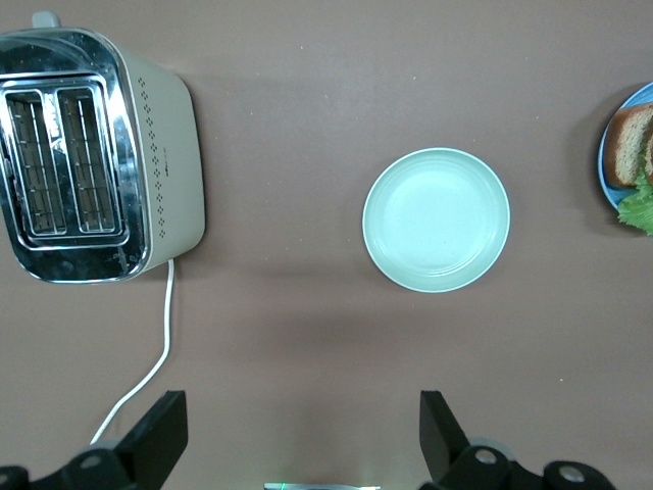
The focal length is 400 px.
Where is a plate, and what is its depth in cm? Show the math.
Location: (436, 213)
Endpoints: (383, 272), (489, 167)
Span in the image = √((489 − 383)² + (272 − 167)²) = 149 px
True span ≈ 20.0 cm
Depth = focal length × true span ÷ span in the image = 400 × 20.0 ÷ 149 = 53.7 cm
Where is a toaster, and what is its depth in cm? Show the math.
Location: (107, 106)
Endpoints: (102, 35), (102, 281)
Span in the image = 281 − 35 = 246 px
True span ≈ 23.9 cm
Depth = focal length × true span ÷ span in the image = 400 × 23.9 ÷ 246 = 38.9 cm
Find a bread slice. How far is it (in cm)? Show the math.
Location: (629, 130)
Endpoints: (615, 187), (635, 107)
Span in the image = √((635 − 615)² + (187 − 107)²) = 82 px
True span ≈ 9.8 cm
Depth = focal length × true span ÷ span in the image = 400 × 9.8 ÷ 82 = 47.8 cm
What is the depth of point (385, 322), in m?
0.597
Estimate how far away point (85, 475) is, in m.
0.098
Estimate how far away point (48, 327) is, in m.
0.628
